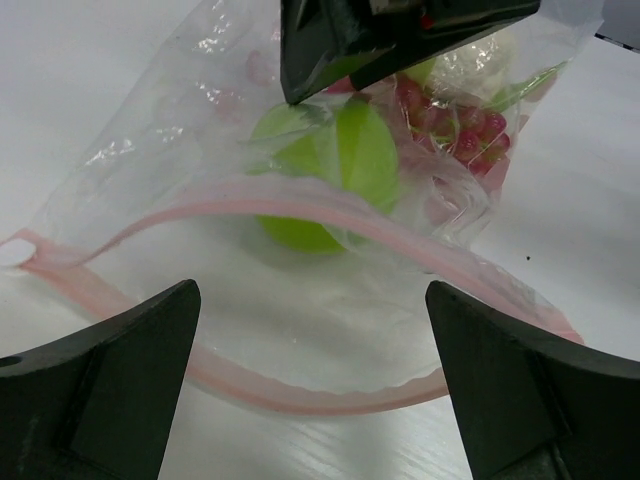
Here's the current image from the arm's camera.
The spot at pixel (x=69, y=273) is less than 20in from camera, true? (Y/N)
Y
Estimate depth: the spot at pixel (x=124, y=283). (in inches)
Roughly 8.0in
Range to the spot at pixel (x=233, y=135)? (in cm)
Roughly 25.5cm
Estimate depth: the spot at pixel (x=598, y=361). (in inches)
Roughly 3.0in
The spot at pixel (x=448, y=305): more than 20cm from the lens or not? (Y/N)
N
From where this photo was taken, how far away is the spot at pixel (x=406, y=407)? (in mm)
Roughly 192mm
